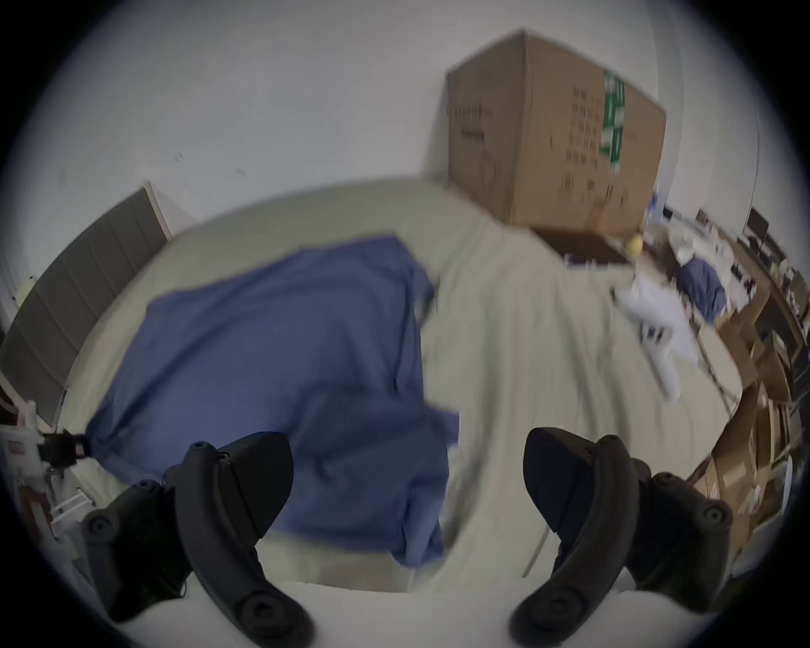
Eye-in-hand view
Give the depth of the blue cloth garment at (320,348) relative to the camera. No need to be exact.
28 cm.
